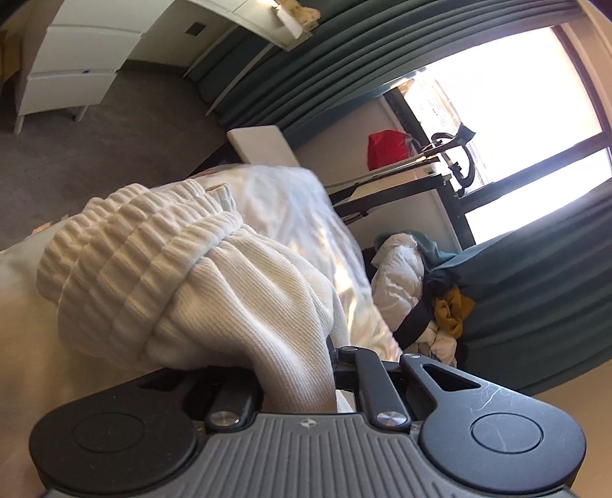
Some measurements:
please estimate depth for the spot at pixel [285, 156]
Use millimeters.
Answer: Roughly 1085 millimeters
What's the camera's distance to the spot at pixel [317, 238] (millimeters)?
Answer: Roughly 454 millimeters
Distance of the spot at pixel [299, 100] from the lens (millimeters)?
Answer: Roughly 1365 millimeters
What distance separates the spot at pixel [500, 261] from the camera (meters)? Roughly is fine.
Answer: Roughly 1.31 meters
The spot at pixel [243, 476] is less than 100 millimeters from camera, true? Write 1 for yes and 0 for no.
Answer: 1
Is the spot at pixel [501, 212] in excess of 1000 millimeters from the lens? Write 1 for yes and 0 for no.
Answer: 1
